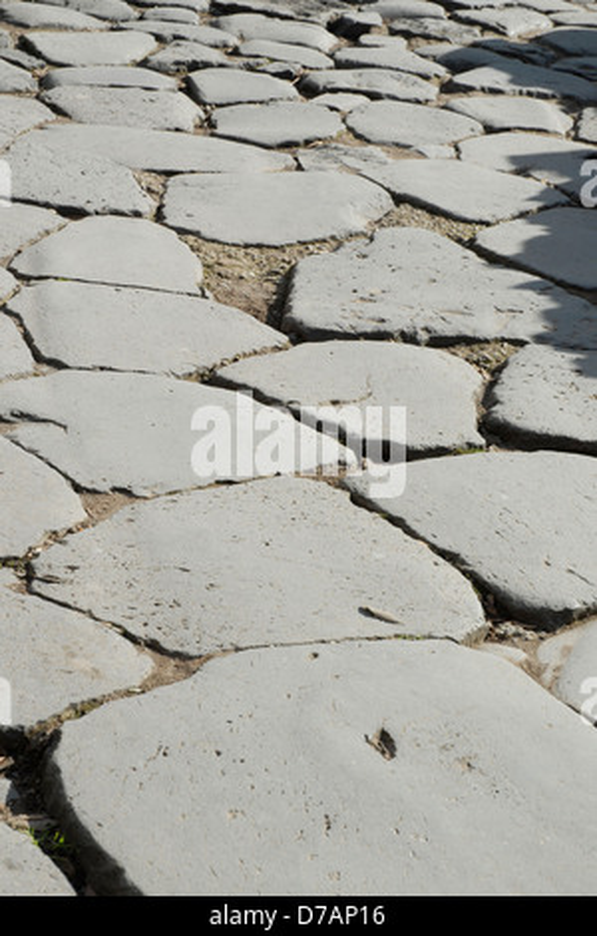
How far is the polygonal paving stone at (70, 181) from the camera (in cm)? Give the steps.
Opposite edges: (6, 163), (153, 202)
Actual size: about 40.0 cm
Size in the image = sqrt((153 - 6)^2 + (202 - 163)^2) = 152 px
Focal length: about 1290 px
Depth = focal length * actual size / size in the image = 1290 * 40.0 / 152 = 339.5 cm
